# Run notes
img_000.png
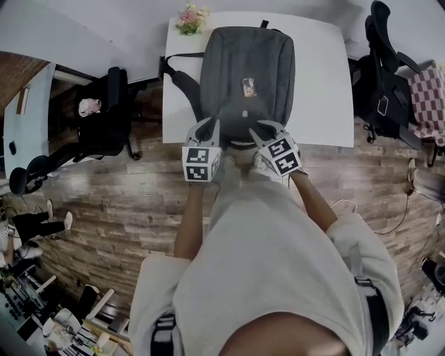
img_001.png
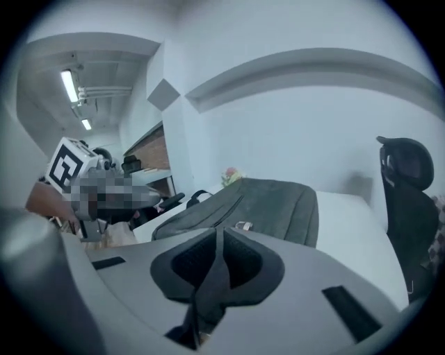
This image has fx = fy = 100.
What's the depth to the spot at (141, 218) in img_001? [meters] About 0.661 meters
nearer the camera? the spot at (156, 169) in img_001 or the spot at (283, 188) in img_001 The spot at (283, 188) in img_001
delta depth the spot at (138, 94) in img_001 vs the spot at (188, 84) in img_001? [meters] About 0.752 meters
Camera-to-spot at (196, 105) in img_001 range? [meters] About 0.860 meters
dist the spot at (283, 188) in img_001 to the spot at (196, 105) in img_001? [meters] About 0.988 meters
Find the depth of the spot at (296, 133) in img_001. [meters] About 0.532 meters
